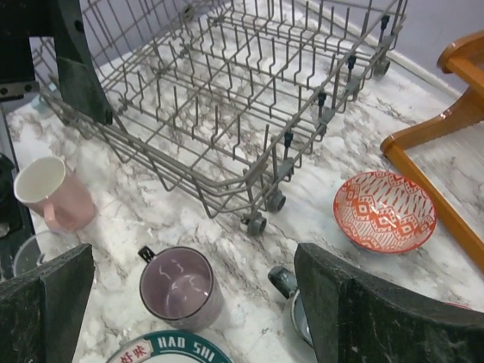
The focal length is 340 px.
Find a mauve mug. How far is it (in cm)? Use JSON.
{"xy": [180, 292], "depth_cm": 47.2}
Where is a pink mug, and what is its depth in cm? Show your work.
Position in the image: (65, 212)
Opposite edges: (28, 166), (81, 228)
Size in the image = √((81 - 28)² + (228 - 166)²) = 82 px
True size ≈ 12.1 cm
Distance from the camera = focal length × true size / size in the image = 340 × 12.1 / 82 = 50.2 cm
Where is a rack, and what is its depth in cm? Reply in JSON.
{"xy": [226, 92], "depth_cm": 66.8}
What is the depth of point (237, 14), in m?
0.809
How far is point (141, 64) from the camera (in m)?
0.743
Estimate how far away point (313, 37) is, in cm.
68.4
